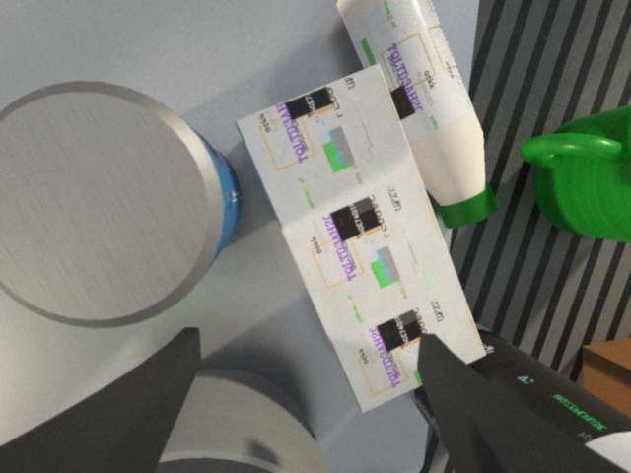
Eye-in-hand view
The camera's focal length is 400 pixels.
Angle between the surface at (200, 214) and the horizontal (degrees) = 0
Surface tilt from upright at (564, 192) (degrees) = 1
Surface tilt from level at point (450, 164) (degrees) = 29
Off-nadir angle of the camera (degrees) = 10
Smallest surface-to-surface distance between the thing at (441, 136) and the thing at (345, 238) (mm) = 7
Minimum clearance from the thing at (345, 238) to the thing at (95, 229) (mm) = 11
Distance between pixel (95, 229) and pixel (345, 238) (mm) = 99
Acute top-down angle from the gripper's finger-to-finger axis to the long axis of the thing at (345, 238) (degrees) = 66
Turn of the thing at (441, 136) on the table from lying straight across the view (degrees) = 64
